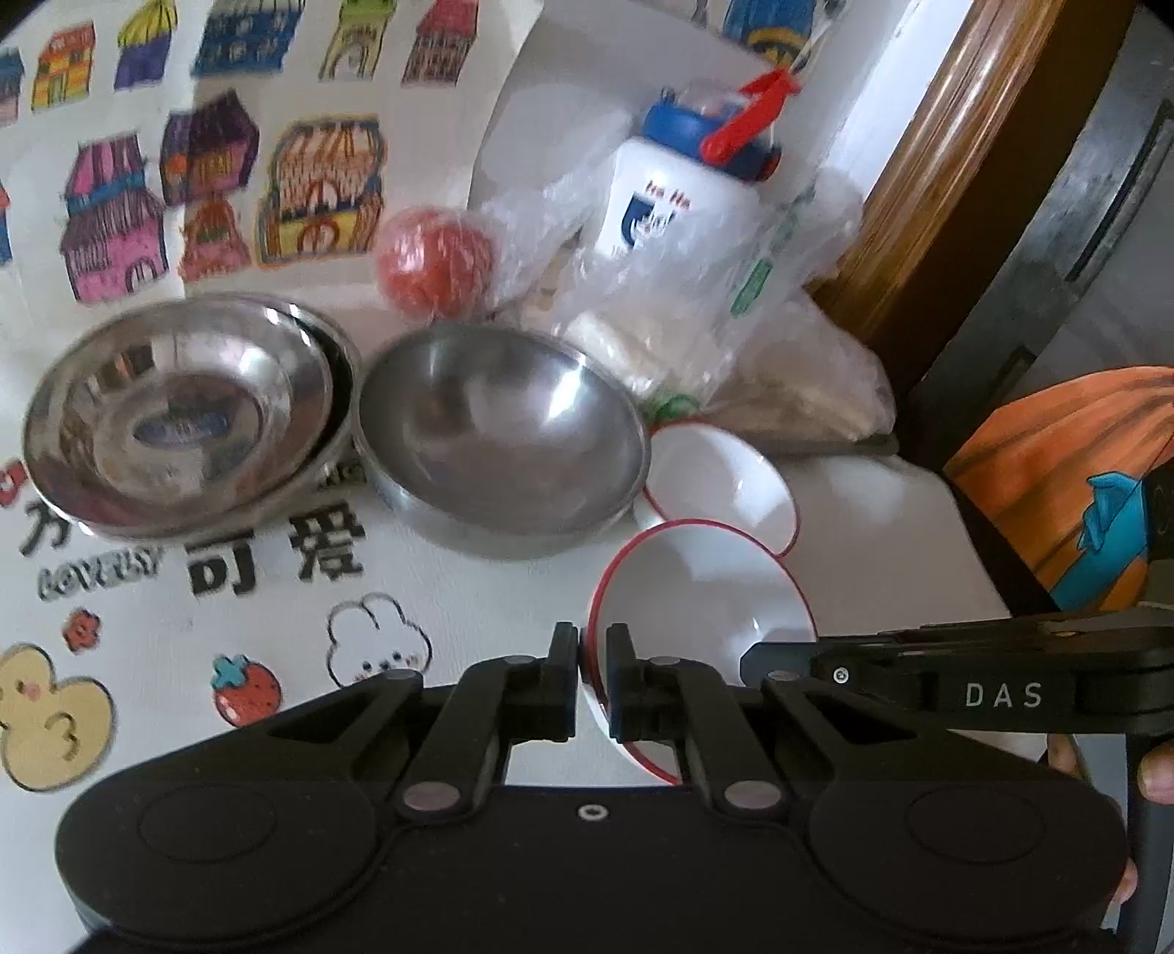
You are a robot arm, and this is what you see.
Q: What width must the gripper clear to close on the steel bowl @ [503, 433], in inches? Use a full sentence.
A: The breadth of the steel bowl @ [503, 433] is about 4.6 in.
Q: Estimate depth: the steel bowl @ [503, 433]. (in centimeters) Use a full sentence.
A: The steel bowl @ [503, 433] is at a depth of 22.9 cm.
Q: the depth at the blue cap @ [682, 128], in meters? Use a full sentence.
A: Measured from the camera, the blue cap @ [682, 128] is 0.285 m away.
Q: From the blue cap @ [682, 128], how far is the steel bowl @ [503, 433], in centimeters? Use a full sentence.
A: The blue cap @ [682, 128] and the steel bowl @ [503, 433] are 23.6 cm apart.
